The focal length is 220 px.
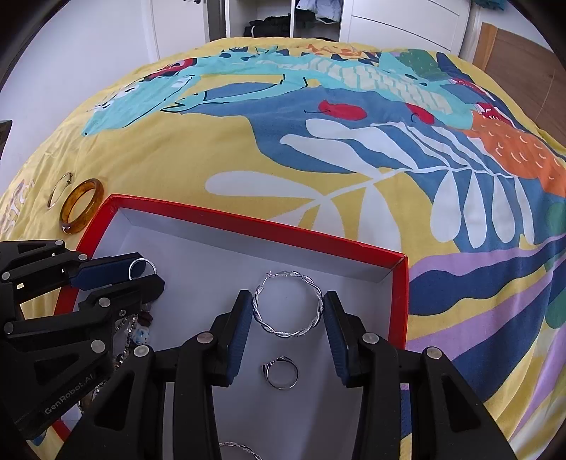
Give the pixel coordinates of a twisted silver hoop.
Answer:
(288,306)

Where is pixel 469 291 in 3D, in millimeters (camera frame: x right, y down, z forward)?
(135, 37, 117)

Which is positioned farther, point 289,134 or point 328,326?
point 289,134

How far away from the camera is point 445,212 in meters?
0.150

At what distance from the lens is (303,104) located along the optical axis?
0.239 metres

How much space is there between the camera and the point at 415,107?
0.851ft

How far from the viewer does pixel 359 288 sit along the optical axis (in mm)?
122

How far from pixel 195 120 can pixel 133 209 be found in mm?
158

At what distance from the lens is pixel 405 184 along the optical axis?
0.162 m

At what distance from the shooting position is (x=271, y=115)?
0.217 m

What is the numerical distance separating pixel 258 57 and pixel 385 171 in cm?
51.7

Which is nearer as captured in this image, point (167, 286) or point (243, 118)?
point (167, 286)

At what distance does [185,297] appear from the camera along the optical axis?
11.9cm

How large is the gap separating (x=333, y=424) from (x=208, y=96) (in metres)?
0.390

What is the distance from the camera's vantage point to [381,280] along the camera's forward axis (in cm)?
11.9

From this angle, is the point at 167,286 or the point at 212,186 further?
the point at 212,186

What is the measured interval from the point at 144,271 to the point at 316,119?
0.221 meters

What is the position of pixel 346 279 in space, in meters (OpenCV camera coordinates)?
(0.035, 0.022, 0.125)
